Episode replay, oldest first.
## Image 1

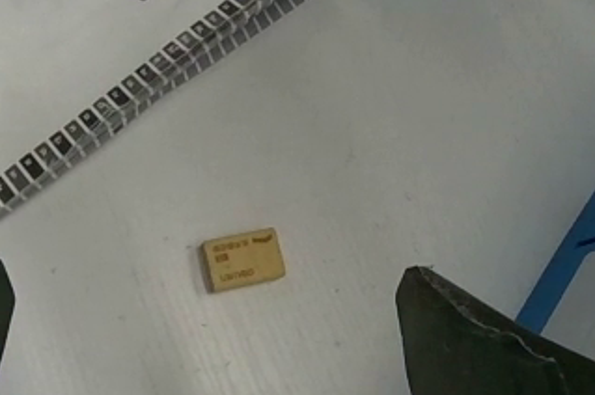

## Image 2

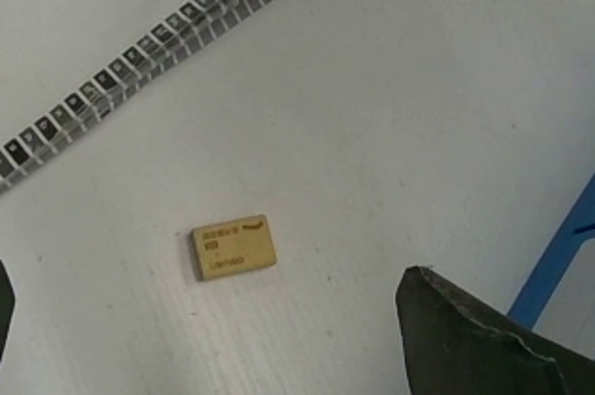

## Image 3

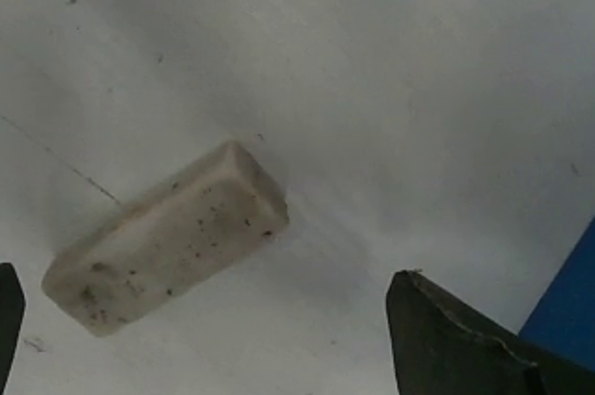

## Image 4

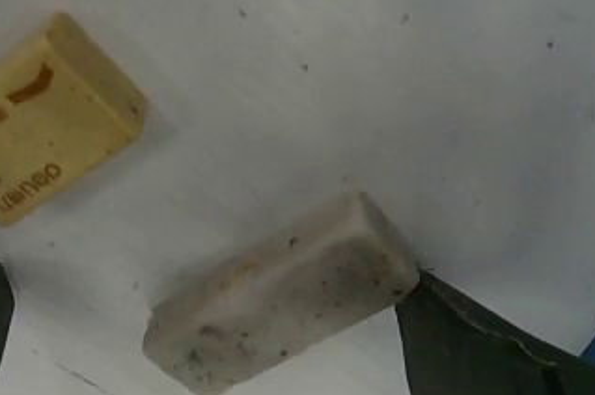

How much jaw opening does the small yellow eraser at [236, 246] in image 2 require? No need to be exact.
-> 2cm.
